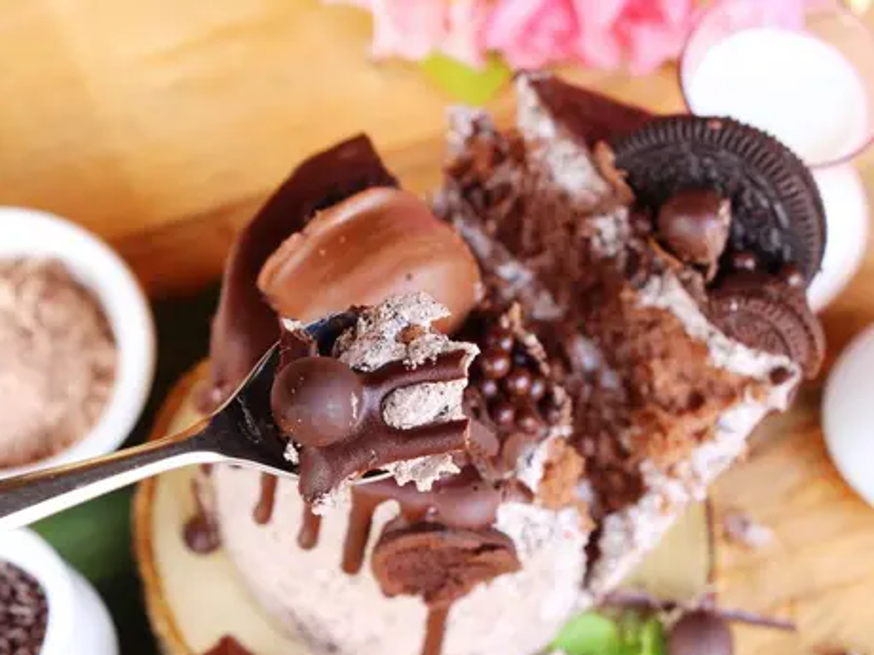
What depth would a depth sensor at the camera report for the chocolate shard @ <261, 243>? I need it in mm. No need to be exact. -> 364
The point at <426, 137> — depth? I need it in mm. No need to be exact. -> 469
What is the distance between the chocolate shard @ <261, 243> and the oreo cookie @ <738, 179>, measured point to point? I need it in mm. No need to be exact. -> 103
If you measured straight from the chocolate cake @ <542, 382> to the point at <42, 67> with a ruler, what would you get? I need it in mm. No need to be exact. -> 191
Depth-wise, which is further back, the point at <776, 481> or the oreo cookie @ <738, 179>? -> point at <776, 481>
closer one? the point at <42, 67> / the point at <510, 187> -> point at <510, 187>
